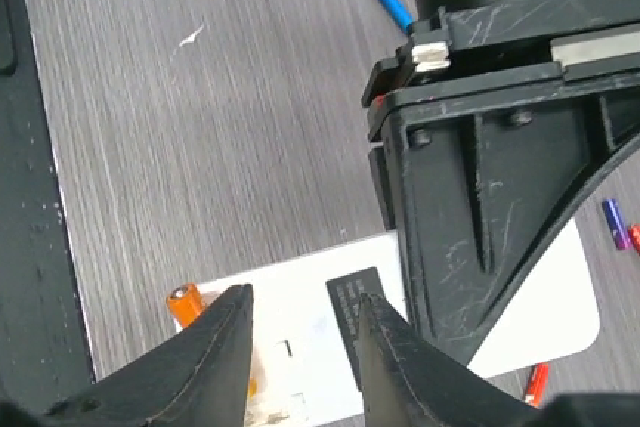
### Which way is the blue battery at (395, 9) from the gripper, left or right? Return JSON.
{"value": "right"}

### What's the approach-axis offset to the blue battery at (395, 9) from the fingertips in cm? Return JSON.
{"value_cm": 33.4}

